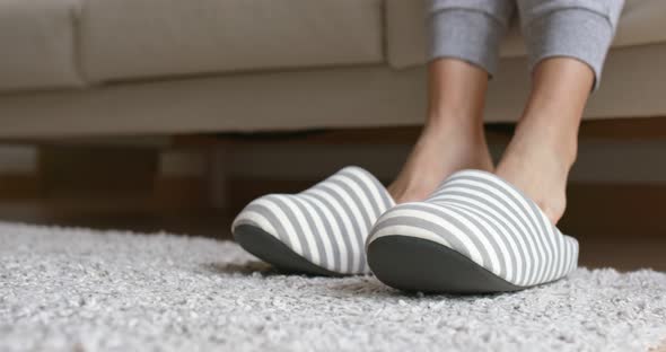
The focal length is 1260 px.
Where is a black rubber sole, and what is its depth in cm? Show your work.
Pixel: (430, 267)
Endpoints: (368, 253), (525, 288)
Size in the image = √((525 - 368)² + (288 - 253)²) = 161 px
Real size ≈ 12.5 cm
Distance = focal length × real size / size in the image = 1260 × 12.5 / 161 = 97.8 cm
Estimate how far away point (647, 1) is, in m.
1.284
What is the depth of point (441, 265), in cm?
97.3
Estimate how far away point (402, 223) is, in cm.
97.1
